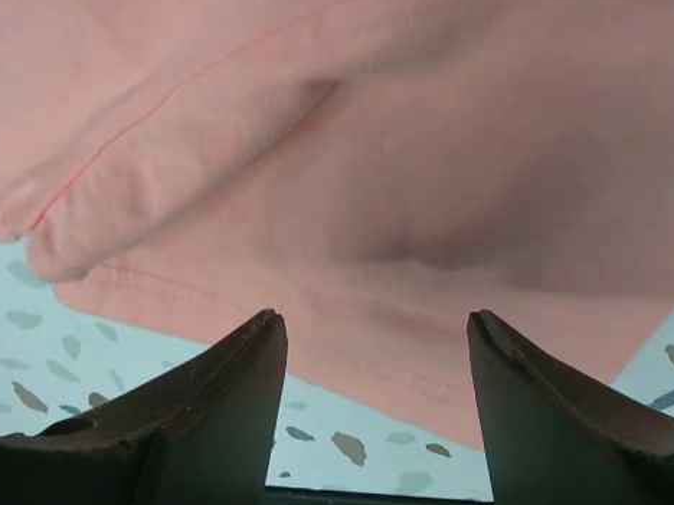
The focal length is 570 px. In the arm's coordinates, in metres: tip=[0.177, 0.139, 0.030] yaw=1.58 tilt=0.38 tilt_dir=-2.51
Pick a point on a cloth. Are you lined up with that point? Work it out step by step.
Cloth: at (379, 120)
Spot straight below the gripper: (394, 271)
Offset right in the picture ≈ -0.004 m
Offset up in the picture ≈ 0.048 m
Picture right, in the arm's axes = (cos(yaw), sin(yaw)) = (cos(1.58), sin(1.58)) = (-0.009, 1.000)
Picture up, in the arm's axes = (-sin(yaw), cos(yaw)) = (-1.000, -0.009)
Move = offset right × picture right + offset up × picture up = -0.004 × (-0.009, 1.000) + 0.048 × (-1.000, -0.009) = (-0.048, -0.004) m
Target = tip + move = (0.177, 0.139) + (-0.048, -0.004) = (0.129, 0.135) m
Length of the move = √((-0.048)² + (-0.004)²) = 0.048 m
Lined up (within 0.02 m)? 0.048 ≥ 0.02, so no
